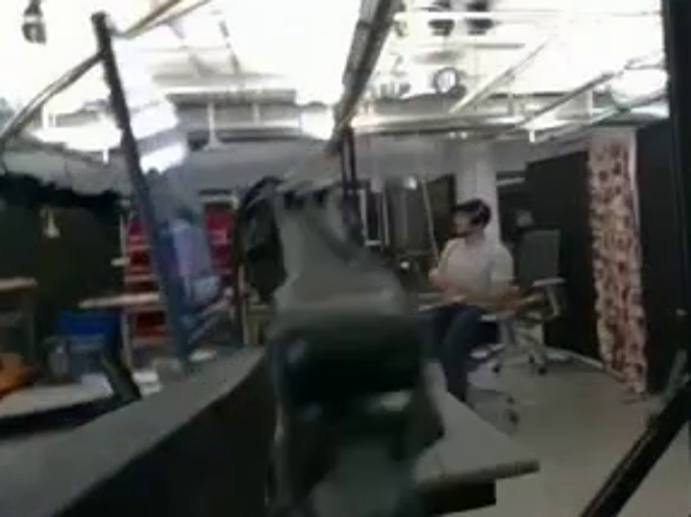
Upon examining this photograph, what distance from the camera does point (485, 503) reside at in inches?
41.88

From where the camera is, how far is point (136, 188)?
102.7 cm

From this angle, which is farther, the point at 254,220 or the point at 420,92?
the point at 420,92

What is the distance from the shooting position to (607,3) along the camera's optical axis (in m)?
5.09

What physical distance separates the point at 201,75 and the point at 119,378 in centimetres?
420.7

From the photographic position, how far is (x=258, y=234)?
606 mm

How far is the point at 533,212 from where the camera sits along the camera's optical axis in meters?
5.35

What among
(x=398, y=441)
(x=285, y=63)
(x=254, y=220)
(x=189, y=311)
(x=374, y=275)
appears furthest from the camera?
(x=285, y=63)

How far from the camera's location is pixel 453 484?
1.05m

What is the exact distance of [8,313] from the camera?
228.38 inches

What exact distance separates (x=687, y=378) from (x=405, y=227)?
182.15 inches

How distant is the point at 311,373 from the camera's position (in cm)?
40.0

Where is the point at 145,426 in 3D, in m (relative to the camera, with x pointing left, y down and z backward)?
(0.020, 0.017, -0.085)

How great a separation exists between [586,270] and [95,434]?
5596mm

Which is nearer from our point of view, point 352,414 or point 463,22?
point 352,414

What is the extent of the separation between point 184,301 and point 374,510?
73.7 centimetres

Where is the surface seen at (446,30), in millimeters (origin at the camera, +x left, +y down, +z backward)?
(-695, -1566, -5279)

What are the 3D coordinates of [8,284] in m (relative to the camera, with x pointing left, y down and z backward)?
(2.226, 0.174, -5.810)

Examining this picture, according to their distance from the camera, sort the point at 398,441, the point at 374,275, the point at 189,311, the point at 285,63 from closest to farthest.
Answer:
the point at 398,441, the point at 374,275, the point at 189,311, the point at 285,63

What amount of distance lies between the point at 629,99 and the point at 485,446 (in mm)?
4693

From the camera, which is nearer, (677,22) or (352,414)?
(352,414)

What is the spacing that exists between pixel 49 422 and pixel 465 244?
13.262ft

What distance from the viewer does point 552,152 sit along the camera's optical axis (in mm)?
5370
